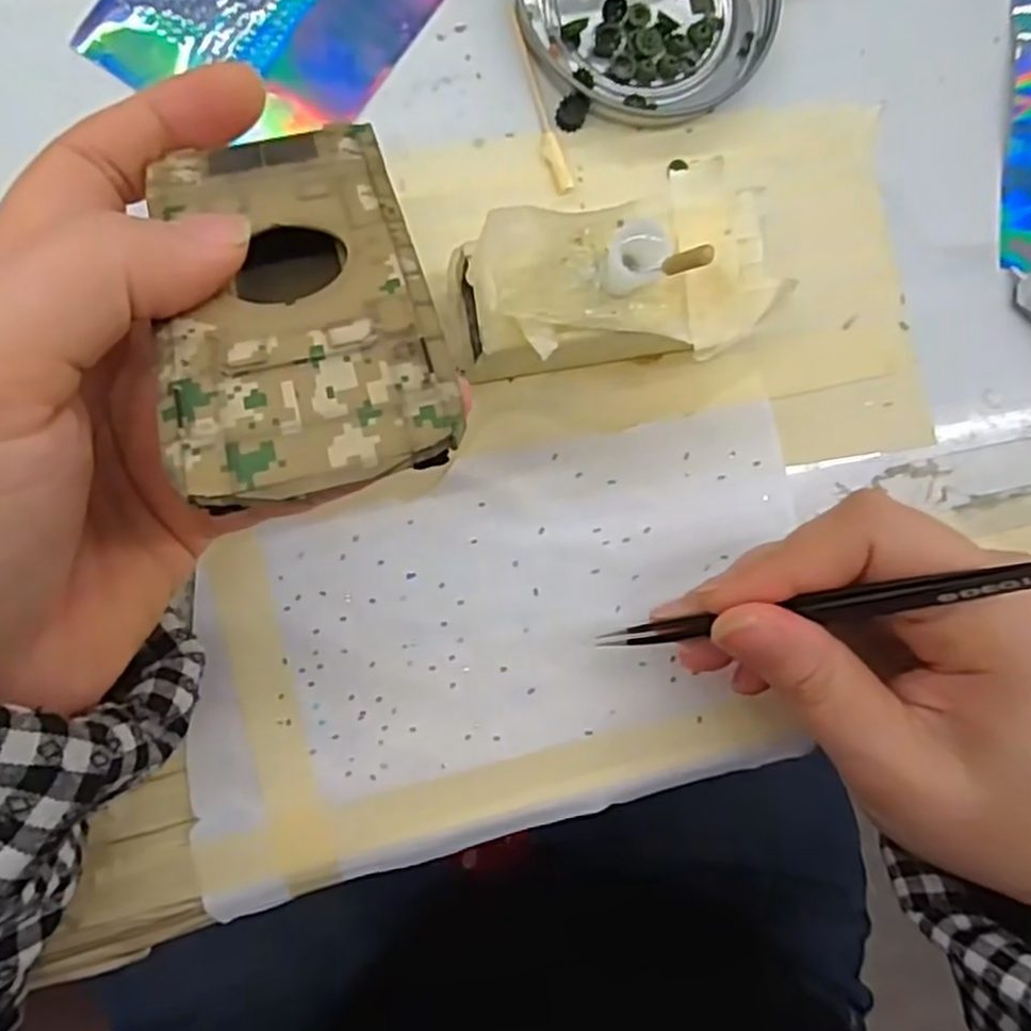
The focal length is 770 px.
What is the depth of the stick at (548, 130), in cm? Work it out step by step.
Edges: (513, 20), (575, 191)
True span ≈ 5.4 cm
Span in the image = √((575 − 513)² + (191 − 20)²) = 182 px
Distance = focal length × true span ÷ span in the image = 770 × 5.4 ÷ 182 = 22.8 cm
